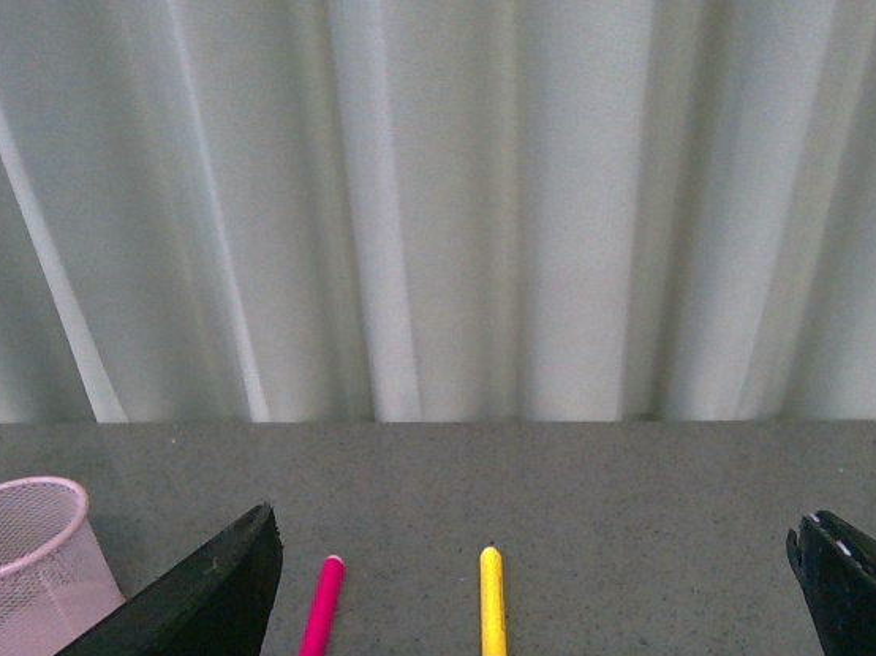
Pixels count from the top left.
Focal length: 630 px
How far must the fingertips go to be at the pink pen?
37.0 cm
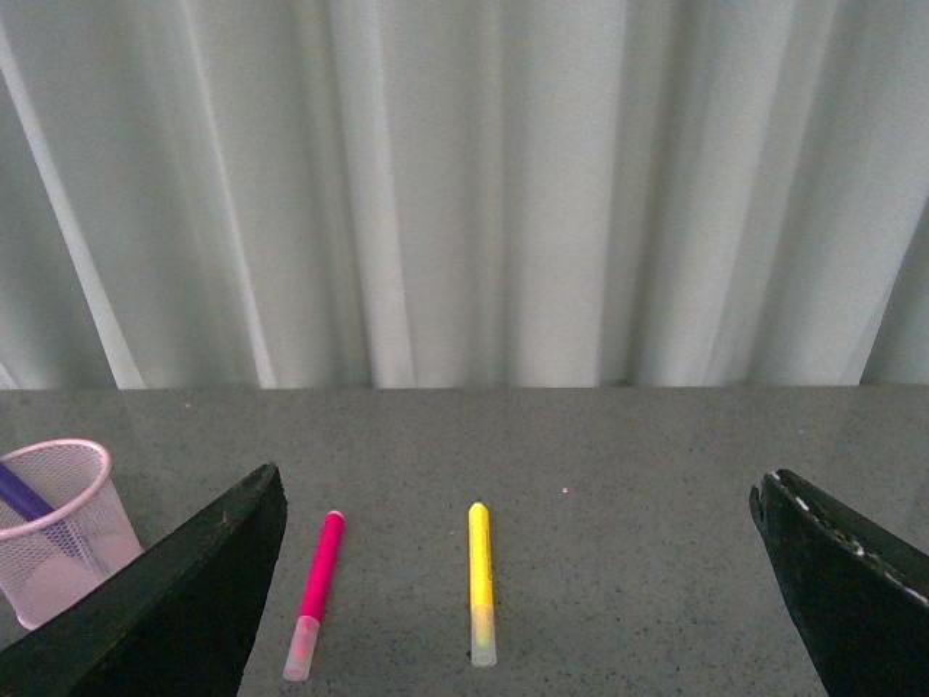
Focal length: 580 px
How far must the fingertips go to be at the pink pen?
38.2 cm
